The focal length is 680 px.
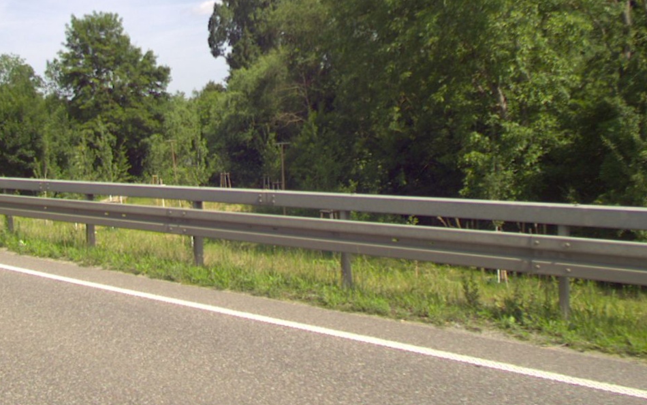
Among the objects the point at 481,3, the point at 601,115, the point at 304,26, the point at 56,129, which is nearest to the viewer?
the point at 481,3

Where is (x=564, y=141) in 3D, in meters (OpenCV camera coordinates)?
(10.07, -2.67, 31.94)

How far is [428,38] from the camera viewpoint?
75.0 ft

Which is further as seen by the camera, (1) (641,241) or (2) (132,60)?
(2) (132,60)

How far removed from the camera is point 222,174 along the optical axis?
58.0 metres

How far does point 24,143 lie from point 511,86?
3373 centimetres

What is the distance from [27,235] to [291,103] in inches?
1824

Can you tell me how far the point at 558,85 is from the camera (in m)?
32.2

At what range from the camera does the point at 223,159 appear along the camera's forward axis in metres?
53.6

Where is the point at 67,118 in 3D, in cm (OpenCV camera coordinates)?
(-2410, -750, 6081)

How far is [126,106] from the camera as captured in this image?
66.1m

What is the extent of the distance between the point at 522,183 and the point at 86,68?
4246cm

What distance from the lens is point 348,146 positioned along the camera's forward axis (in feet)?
126

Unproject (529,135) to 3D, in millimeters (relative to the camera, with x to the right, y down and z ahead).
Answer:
(7691, -2587, 28201)

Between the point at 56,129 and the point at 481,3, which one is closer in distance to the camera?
the point at 481,3

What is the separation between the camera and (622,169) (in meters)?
24.7

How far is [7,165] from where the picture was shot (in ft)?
152

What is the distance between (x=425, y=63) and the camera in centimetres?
3496

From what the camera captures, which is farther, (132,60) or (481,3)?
(132,60)

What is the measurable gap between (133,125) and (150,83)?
4715 millimetres

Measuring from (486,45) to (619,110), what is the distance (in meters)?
5.53

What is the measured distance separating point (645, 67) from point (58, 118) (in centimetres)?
4932

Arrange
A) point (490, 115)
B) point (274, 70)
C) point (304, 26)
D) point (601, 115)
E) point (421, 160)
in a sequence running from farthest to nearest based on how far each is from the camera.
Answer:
point (274, 70) > point (304, 26) > point (421, 160) > point (490, 115) > point (601, 115)
